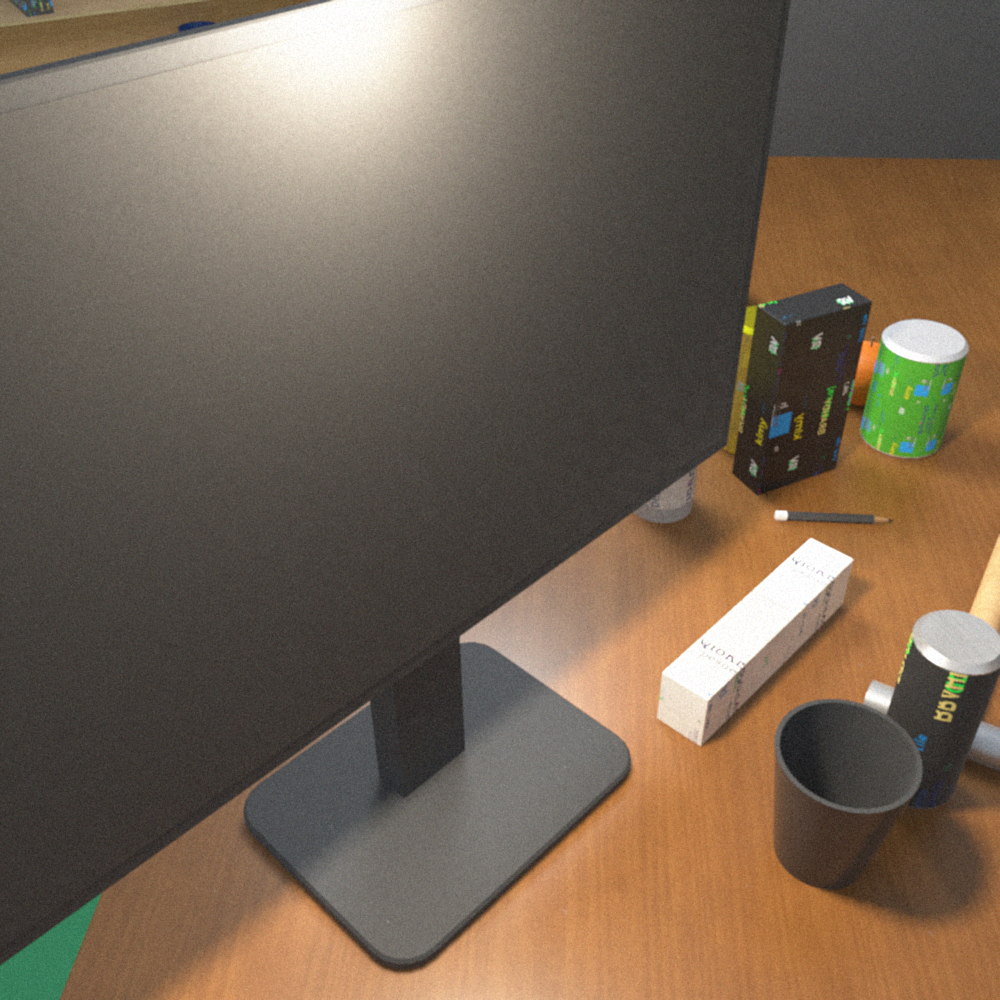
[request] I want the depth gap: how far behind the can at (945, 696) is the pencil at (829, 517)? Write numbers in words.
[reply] Two hundred ninety-five millimetres
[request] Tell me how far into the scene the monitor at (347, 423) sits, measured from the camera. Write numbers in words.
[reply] Five hundred one millimetres
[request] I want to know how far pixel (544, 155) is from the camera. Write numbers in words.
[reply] Five hundred twenty millimetres
